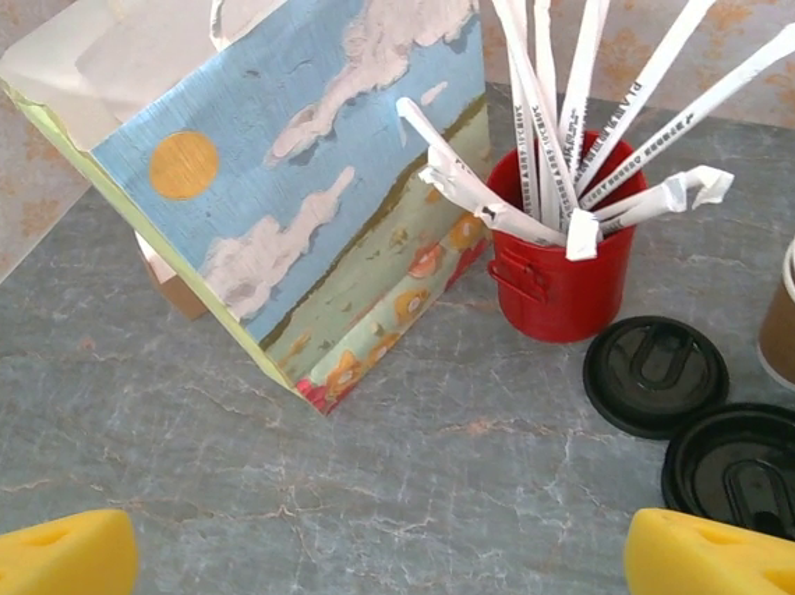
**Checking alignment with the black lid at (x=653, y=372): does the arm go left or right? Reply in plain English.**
I'd say right.

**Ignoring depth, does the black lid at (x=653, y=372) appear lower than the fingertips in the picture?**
No.

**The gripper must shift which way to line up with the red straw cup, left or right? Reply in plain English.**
I'd say right.

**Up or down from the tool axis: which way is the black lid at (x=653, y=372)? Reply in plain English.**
Shift down.

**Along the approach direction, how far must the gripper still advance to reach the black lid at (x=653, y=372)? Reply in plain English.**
About 24.1 centimetres along the axis.

